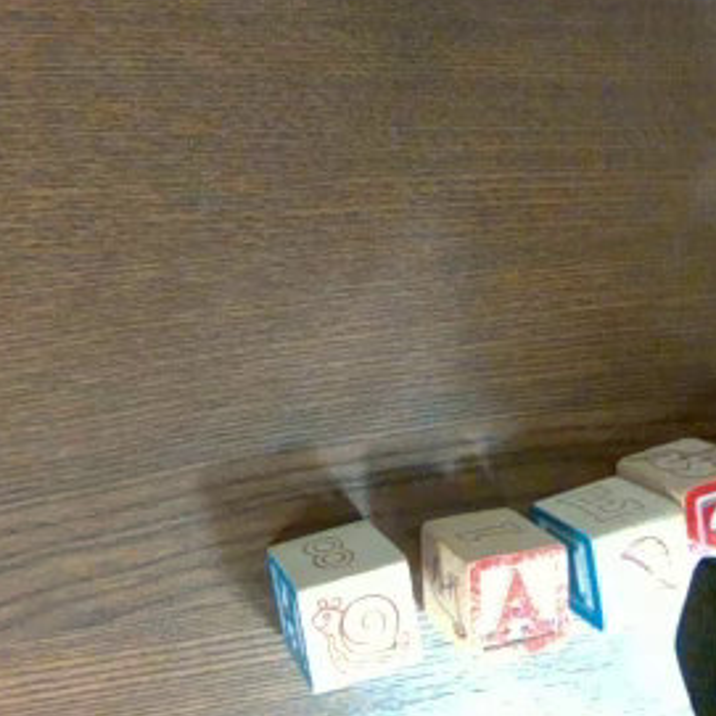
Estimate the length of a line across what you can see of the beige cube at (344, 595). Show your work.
Real size: about 3.8 cm
Edges: (327, 533), (367, 678)
Apparent size = sqrt((367 - 327)^2 + (678 - 533)^2) = 150 px
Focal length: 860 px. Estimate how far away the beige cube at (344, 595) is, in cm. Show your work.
Depth = focal length * real size / apparent size = 860 * 3.8 / 150 = 21.8 cm
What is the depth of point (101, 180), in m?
0.221
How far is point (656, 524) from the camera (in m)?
0.238
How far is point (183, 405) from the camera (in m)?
0.233
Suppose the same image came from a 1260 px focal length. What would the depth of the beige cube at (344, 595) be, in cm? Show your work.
Depth = focal length * real size / apparent size = 1260 * 3.8 / 150 = 31.9 cm
